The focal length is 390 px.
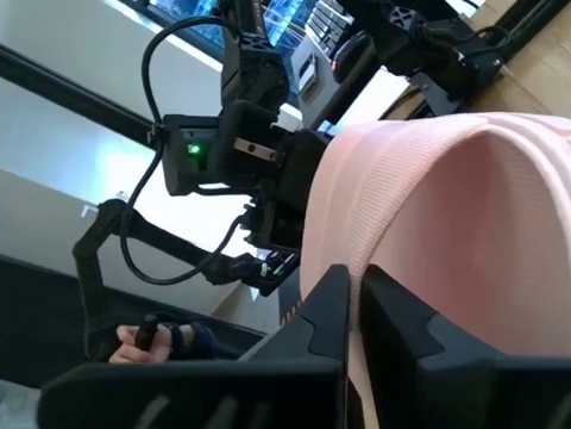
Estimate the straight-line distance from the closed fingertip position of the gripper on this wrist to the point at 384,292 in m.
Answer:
0.02

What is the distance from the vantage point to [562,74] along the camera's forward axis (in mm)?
466

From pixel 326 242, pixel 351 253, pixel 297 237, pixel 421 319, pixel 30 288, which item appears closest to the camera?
pixel 421 319

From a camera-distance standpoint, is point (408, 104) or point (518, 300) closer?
point (518, 300)

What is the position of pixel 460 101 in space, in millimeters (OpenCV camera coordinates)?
(284, -182, 602)

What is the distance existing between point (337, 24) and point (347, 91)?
252 mm

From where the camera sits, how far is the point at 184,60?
3350mm

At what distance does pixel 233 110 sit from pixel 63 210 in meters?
3.09

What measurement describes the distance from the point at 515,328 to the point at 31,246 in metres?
3.45

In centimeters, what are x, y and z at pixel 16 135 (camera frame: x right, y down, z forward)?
(-192.2, -56.8, 293.6)

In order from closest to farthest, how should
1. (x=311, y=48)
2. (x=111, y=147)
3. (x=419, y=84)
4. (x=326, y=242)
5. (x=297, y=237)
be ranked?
(x=326, y=242), (x=297, y=237), (x=419, y=84), (x=311, y=48), (x=111, y=147)

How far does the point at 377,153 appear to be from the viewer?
0.378ft

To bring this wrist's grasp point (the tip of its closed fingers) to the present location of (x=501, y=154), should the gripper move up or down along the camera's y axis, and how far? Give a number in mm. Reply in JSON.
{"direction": "up", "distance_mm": 37}

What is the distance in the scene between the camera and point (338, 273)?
98mm

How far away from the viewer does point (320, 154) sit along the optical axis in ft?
1.00

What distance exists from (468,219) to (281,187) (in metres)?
0.20

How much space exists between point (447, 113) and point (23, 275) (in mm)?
2174

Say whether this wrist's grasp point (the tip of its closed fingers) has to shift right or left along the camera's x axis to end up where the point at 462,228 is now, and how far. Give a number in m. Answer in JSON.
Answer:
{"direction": "right", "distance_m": 0.045}

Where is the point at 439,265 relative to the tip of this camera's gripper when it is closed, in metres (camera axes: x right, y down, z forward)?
(0.041, 0.001, 0.041)

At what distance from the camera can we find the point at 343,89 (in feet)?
3.18

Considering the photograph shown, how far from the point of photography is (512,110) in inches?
20.45

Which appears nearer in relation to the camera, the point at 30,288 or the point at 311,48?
the point at 311,48

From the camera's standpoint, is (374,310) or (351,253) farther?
(351,253)

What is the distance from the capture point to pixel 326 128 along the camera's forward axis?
1.04 meters

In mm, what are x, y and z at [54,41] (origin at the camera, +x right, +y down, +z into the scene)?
(-1728, -1301, 3050)

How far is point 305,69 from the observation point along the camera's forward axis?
127.6 cm

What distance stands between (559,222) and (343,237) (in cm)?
5.8
